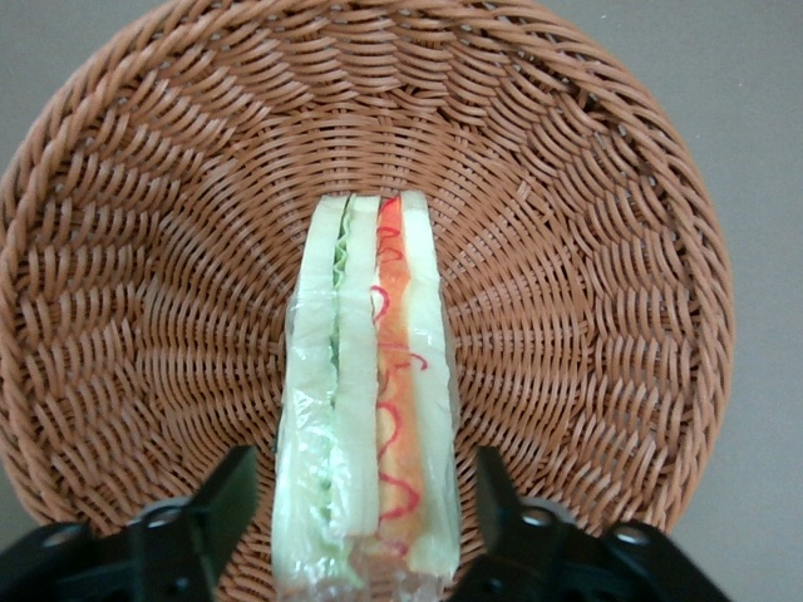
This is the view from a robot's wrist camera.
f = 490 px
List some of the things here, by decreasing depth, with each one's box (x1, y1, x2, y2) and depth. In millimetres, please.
brown wicker basket: [0, 0, 734, 601], 220 mm
wrapped sandwich: [272, 192, 459, 601], 122 mm

